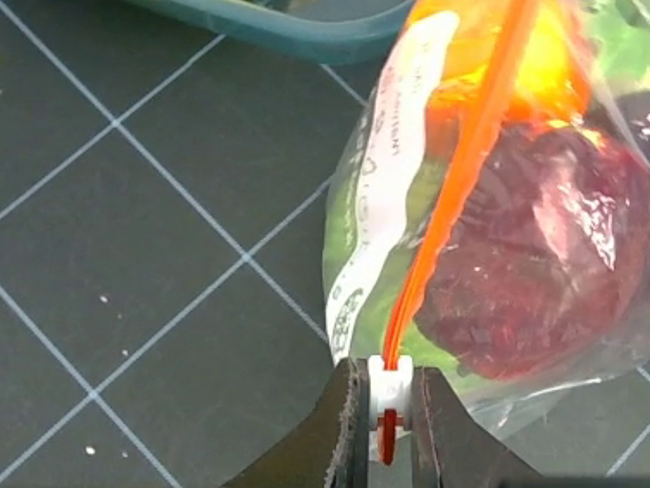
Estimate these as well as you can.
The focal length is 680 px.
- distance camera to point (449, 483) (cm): 8
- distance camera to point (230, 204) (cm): 38
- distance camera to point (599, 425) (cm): 33
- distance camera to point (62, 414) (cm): 35
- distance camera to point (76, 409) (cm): 35
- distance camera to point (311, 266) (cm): 37
